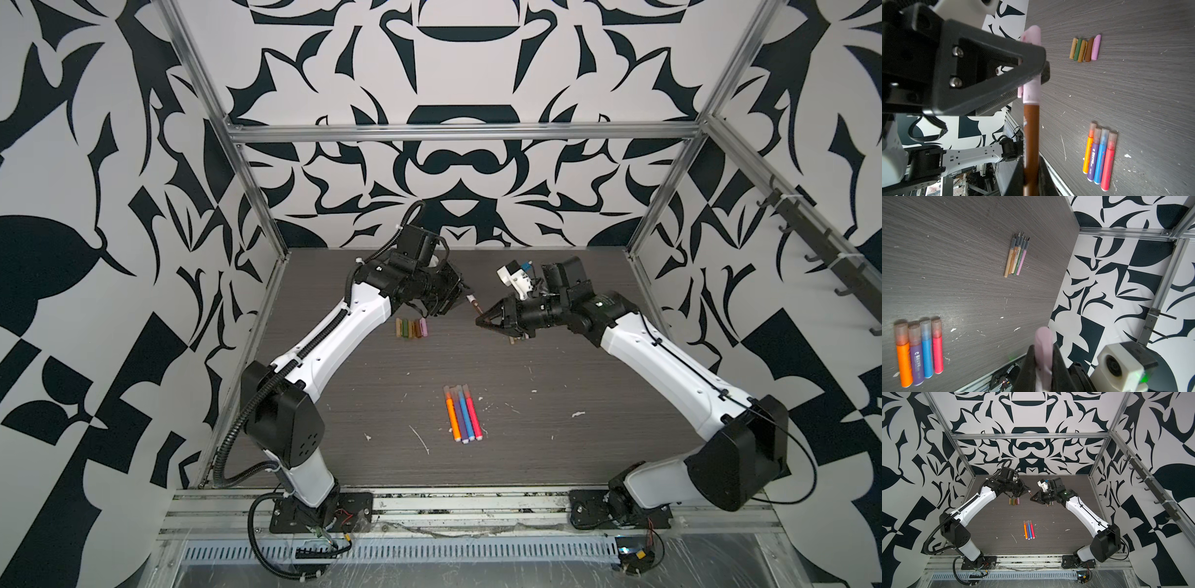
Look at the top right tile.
Are the gripper fingertips closer than 7 cm to the brown pen seen at 1031,135?
(A) Yes (B) No
Answer: (A)
Is the gap between the fingertips and the pink cap seen at 1032,92 smaller than 3.9 cm?
(A) Yes (B) No
Answer: (B)
